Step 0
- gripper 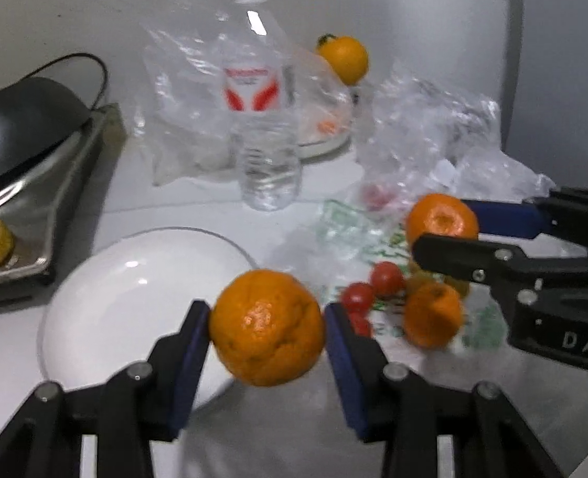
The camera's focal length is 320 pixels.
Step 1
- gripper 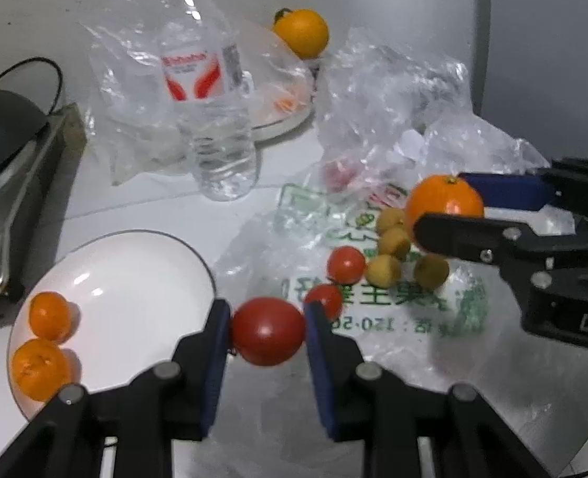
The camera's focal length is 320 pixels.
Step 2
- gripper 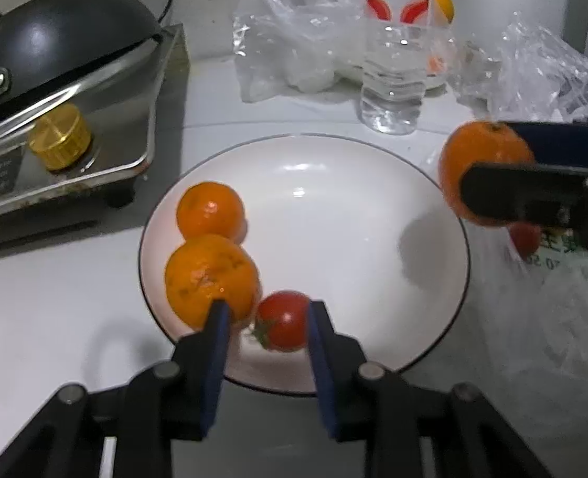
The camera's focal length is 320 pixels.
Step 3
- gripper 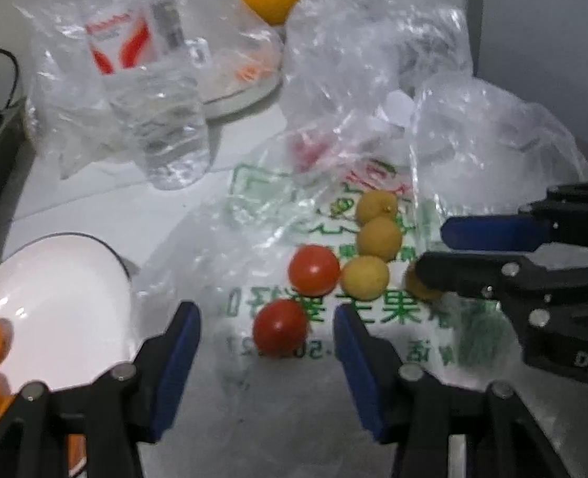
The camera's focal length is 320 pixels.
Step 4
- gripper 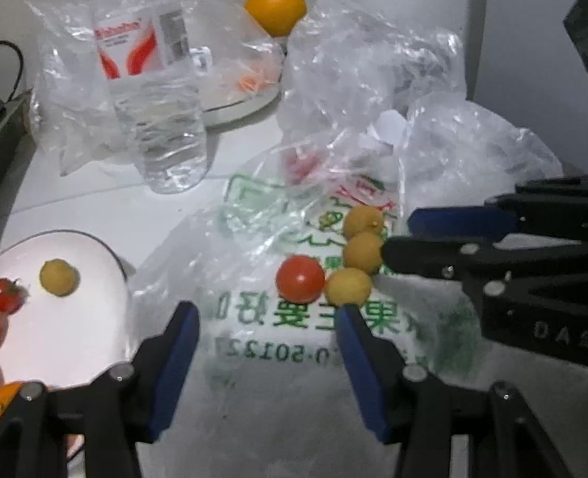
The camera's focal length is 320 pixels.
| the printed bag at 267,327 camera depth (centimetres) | 17.5 |
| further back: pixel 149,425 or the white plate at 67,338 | white plate at 67,338 |
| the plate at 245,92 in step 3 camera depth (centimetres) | 29.4 |
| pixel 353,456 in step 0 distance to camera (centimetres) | 15.2 |
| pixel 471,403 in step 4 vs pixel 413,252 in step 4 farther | pixel 413,252 in step 4 |
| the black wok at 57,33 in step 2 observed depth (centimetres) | 20.1 |
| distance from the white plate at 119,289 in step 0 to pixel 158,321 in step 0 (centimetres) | 5.3 |
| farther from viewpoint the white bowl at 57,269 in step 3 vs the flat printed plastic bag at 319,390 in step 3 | white bowl |
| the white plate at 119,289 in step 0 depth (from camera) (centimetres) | 24.2 |
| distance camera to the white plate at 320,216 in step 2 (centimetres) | 20.3 |
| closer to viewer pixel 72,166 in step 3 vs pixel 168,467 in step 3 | pixel 168,467 in step 3 |
